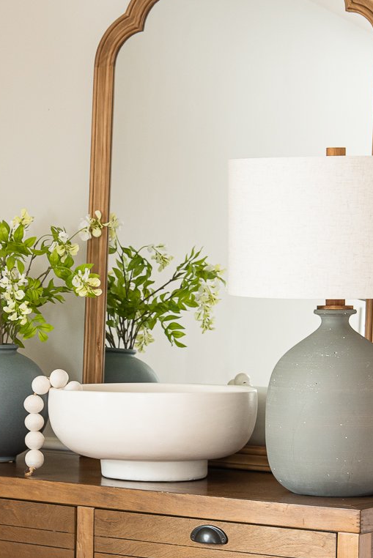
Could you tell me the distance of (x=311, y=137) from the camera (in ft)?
10.4

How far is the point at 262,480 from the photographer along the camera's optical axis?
3.07 meters

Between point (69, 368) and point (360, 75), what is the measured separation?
112cm

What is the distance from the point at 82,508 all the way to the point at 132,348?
23.7 inches

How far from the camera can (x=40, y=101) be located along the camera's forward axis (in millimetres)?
3699

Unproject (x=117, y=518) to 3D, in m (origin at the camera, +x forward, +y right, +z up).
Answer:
(2.87, -0.15, -0.51)

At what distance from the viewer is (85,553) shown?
290 centimetres

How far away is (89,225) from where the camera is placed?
3.47m

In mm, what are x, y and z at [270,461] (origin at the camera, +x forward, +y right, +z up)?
(2802, 172, -376)

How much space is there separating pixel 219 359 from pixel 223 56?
2.38 ft

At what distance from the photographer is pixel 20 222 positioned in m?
3.40

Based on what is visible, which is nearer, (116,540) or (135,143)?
(116,540)

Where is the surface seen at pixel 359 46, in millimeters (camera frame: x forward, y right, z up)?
(3147, 390, 525)

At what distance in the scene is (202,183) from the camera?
10.9 ft

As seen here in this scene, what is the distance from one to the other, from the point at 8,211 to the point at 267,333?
93 cm

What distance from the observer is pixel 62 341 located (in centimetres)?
366

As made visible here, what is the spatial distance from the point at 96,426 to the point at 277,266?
553 mm

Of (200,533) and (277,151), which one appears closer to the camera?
(200,533)

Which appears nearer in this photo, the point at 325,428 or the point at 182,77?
the point at 325,428

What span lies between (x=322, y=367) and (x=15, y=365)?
2.93ft

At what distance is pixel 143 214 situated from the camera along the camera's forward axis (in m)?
3.43
